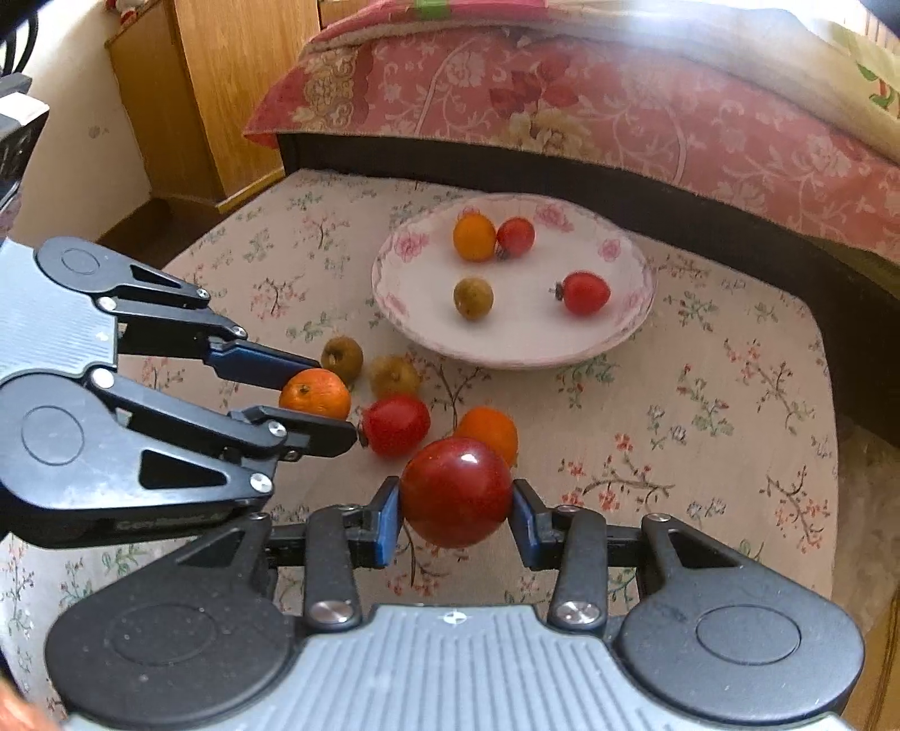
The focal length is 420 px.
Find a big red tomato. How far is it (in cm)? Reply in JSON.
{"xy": [457, 492], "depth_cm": 12.2}
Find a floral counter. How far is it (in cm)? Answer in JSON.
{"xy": [703, 428], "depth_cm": 21.0}
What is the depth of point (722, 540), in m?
0.170
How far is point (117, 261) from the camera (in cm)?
12.7
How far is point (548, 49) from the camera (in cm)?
26.2
